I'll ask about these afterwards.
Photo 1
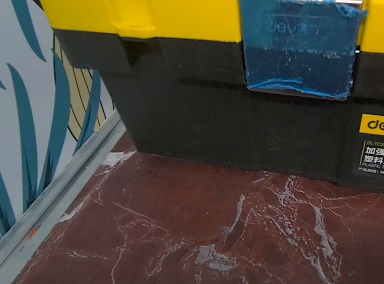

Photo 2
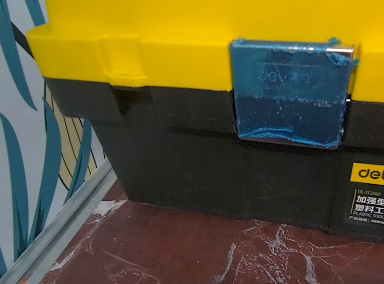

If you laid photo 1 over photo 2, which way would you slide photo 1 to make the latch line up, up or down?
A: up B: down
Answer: B: down
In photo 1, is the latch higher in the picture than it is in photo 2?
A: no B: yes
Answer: B: yes
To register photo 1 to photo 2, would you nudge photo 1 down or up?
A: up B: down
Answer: B: down
